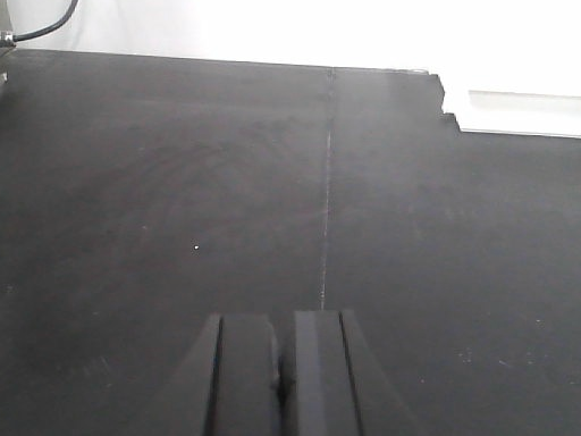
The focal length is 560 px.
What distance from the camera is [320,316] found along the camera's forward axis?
0.357 feet

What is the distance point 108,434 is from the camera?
0.263 metres

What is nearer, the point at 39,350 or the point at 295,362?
the point at 295,362

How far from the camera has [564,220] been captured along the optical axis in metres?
0.449

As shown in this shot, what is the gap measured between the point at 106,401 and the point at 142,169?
25.3 centimetres

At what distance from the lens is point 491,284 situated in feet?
1.245

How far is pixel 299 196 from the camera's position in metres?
0.465

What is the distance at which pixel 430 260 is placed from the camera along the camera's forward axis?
399mm

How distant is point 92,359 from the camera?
0.311m

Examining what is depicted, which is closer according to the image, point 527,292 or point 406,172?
point 527,292

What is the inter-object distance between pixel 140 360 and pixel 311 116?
372 millimetres

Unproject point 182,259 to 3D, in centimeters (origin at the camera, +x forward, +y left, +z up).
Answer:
(38.8, 7.5, -2.9)

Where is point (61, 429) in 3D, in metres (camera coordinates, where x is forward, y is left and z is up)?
(0.273, 0.111, -0.103)

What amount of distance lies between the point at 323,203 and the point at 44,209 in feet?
0.725

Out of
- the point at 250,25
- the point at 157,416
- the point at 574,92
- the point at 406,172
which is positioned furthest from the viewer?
the point at 250,25

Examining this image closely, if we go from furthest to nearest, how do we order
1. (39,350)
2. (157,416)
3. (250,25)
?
(250,25) → (39,350) → (157,416)

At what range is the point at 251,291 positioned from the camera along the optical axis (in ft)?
1.190

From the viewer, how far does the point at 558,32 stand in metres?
0.723

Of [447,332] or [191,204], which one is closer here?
[447,332]

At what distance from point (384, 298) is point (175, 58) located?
0.537 m

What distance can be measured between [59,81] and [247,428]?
0.687m

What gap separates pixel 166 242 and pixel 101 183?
0.109m

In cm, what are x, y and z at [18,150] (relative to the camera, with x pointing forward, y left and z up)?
(52.1, 25.4, 6.3)
